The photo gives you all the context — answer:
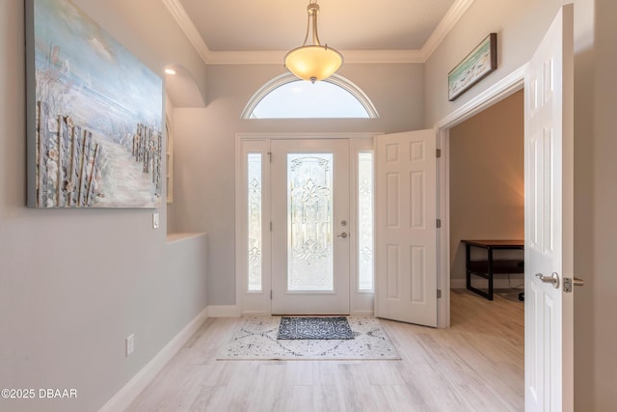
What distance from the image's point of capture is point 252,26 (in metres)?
2.82

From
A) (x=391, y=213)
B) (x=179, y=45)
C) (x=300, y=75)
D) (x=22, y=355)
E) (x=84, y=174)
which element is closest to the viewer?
(x=22, y=355)

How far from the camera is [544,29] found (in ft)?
5.39

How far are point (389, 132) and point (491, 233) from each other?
101 inches

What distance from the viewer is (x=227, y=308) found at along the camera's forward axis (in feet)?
11.2

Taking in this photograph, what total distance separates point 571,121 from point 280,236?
8.87 feet

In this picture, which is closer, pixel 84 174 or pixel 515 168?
pixel 84 174

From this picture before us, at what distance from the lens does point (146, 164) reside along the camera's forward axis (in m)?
2.07

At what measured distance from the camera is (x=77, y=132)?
1430mm

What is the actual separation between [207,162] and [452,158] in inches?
141

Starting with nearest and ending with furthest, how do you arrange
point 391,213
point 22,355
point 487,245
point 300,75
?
point 22,355, point 300,75, point 391,213, point 487,245

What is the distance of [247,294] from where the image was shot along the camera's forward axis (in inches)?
136

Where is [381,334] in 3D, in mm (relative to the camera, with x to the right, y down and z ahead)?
(716, 1262, 2945)

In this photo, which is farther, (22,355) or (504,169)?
(504,169)

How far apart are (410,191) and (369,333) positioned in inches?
59.2

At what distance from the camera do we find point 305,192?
343 cm

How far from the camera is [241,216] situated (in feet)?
11.2

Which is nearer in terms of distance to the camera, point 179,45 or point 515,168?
point 179,45

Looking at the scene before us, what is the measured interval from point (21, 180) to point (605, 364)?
2.56m

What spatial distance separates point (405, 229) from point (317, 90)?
6.13 feet

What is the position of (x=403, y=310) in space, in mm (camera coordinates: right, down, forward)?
(1028, 1127, 3240)

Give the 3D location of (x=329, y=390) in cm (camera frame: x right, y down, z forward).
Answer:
(14, 127, 206)

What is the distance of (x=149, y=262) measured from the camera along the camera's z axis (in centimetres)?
218
